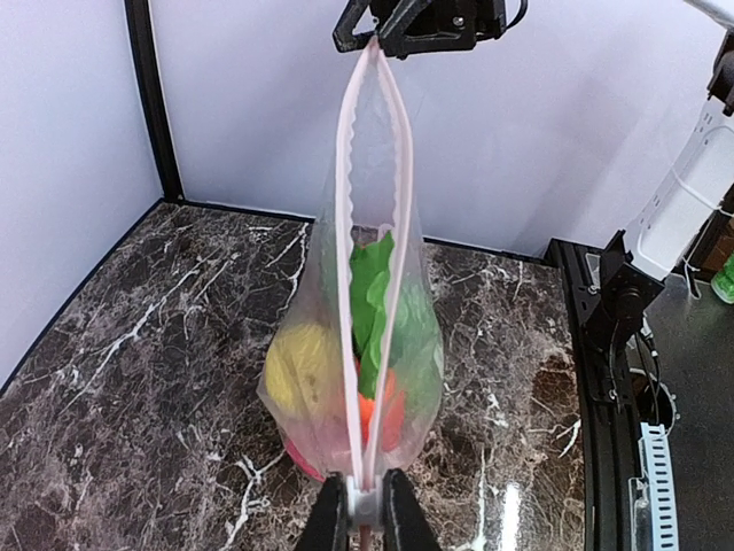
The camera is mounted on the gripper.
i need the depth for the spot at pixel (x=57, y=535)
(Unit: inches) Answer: The depth is 10.0 in.
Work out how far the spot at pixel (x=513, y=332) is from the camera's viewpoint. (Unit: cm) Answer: Around 47.4 cm.
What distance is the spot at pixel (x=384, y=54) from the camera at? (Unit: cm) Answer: The spot at pixel (x=384, y=54) sits about 20.0 cm away.
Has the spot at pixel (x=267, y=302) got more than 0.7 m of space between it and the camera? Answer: no
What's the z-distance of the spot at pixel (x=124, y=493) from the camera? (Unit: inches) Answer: It's about 12.0 in away.
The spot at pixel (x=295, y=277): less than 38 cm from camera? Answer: no
